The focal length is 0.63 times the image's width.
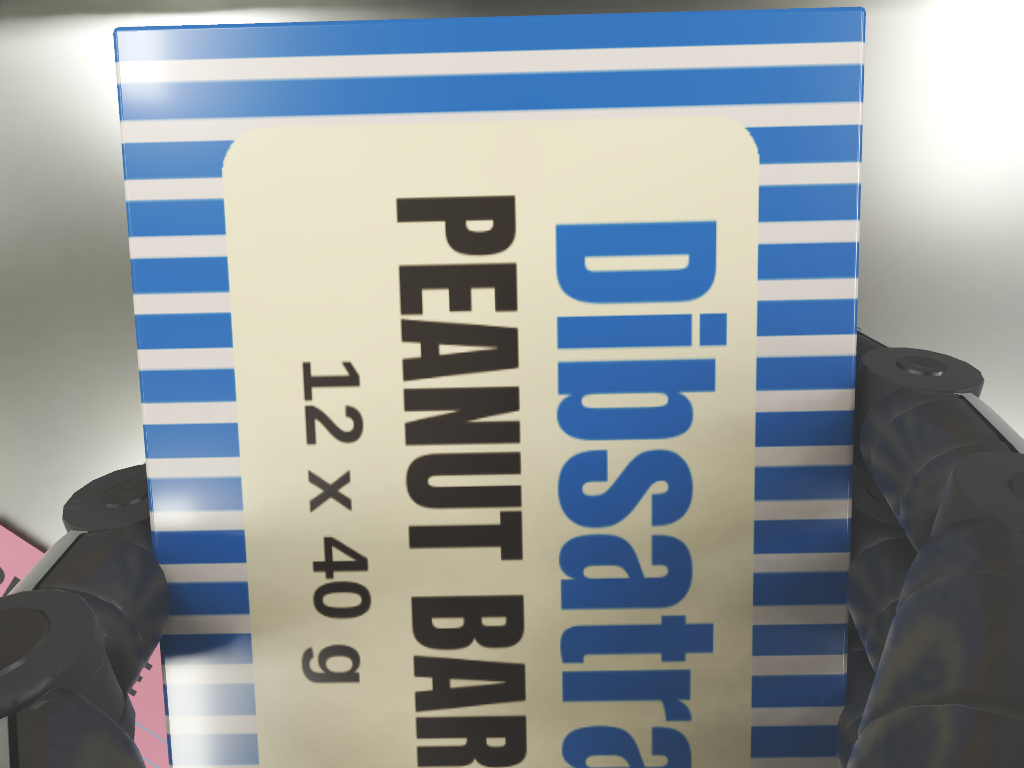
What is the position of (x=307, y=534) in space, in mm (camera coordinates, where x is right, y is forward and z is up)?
(-32, 101, -23)

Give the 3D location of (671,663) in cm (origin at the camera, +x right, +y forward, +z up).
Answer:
(2.5, 10.2, -4.4)

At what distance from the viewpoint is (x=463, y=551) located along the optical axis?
0.10 meters

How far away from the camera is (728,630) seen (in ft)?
0.33

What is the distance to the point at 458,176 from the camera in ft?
0.31

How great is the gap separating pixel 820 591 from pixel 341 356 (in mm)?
82

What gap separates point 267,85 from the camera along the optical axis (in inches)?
3.72

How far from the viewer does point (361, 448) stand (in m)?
0.10

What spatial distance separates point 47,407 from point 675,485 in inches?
7.22

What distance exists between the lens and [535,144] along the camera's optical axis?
0.10 metres

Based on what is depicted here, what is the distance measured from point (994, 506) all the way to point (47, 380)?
221 millimetres

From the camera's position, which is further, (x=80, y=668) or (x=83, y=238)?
(x=83, y=238)

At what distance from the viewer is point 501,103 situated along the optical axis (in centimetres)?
9.4

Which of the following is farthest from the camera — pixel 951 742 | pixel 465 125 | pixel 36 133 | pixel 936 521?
pixel 36 133

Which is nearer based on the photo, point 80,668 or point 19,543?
point 80,668

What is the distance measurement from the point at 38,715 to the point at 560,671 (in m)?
0.07

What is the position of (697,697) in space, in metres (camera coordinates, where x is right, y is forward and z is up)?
(0.029, 0.103, -0.049)

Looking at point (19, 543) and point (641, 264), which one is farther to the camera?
point (19, 543)

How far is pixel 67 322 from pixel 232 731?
138 millimetres

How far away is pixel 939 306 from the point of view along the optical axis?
180 mm

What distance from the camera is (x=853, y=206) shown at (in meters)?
0.10

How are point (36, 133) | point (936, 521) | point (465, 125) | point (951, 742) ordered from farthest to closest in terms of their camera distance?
point (36, 133) → point (465, 125) → point (936, 521) → point (951, 742)

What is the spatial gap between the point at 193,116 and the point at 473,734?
4.06 inches
